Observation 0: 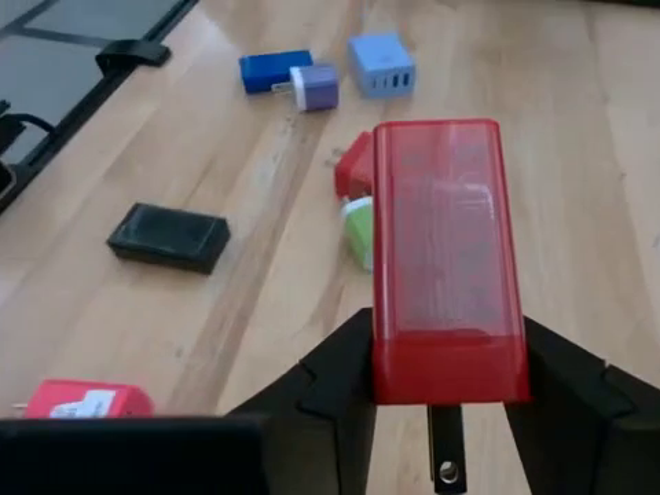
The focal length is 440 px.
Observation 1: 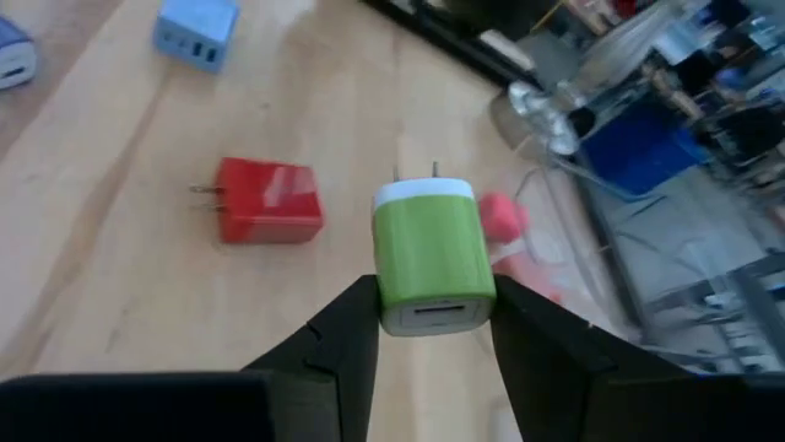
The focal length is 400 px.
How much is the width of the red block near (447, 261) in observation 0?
2.5 centimeters

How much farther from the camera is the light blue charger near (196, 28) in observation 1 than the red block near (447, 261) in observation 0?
18.3 centimeters

